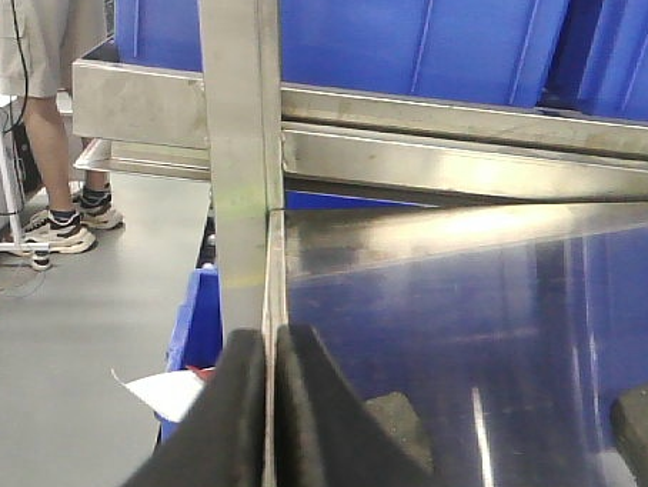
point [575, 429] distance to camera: 37.0 centimetres
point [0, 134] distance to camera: 228.9 centimetres
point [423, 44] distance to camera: 70.3 centimetres
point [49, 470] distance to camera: 141.5 centimetres
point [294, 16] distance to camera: 69.3 centimetres
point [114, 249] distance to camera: 228.2 centimetres
